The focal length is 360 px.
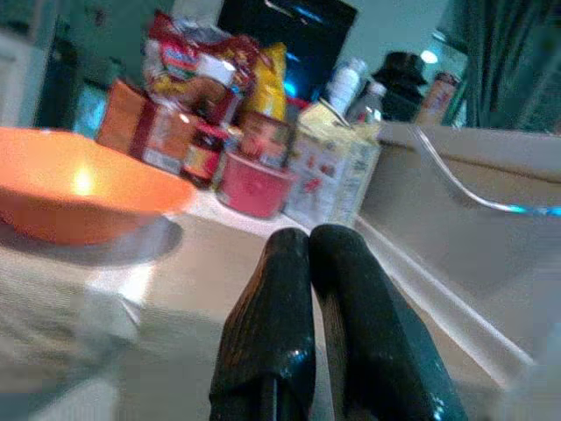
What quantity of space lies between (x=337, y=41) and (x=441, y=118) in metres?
0.294

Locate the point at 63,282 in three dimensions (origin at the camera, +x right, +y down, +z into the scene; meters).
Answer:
(-0.151, 0.051, 0.240)

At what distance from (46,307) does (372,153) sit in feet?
1.598

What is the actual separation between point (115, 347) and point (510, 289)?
378mm

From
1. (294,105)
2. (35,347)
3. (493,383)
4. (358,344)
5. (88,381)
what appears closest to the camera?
(358,344)

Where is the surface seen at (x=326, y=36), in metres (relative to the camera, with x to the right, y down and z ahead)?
(0.095, -0.383, 0.780)

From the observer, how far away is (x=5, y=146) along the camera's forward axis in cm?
32.0

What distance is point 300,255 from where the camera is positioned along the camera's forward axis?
0.281 ft

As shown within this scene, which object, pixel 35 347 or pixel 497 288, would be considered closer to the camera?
pixel 35 347

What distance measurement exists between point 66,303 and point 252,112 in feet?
1.435

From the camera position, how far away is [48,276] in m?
0.241

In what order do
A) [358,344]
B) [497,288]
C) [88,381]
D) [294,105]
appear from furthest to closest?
[294,105] → [497,288] → [88,381] → [358,344]

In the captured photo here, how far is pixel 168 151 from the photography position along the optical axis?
0.637m

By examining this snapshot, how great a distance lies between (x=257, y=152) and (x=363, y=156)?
0.172m

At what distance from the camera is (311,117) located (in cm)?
63.4

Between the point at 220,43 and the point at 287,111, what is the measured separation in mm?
172

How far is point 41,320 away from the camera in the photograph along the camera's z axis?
23.1 centimetres

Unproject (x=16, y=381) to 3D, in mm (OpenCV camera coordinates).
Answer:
(-184, 119, 241)

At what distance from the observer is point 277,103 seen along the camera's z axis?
25.63 inches

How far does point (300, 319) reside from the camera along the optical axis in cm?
6.4

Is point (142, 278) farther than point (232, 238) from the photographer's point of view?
No

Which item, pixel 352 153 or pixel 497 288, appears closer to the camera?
pixel 497 288

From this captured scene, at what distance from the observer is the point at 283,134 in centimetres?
57.0
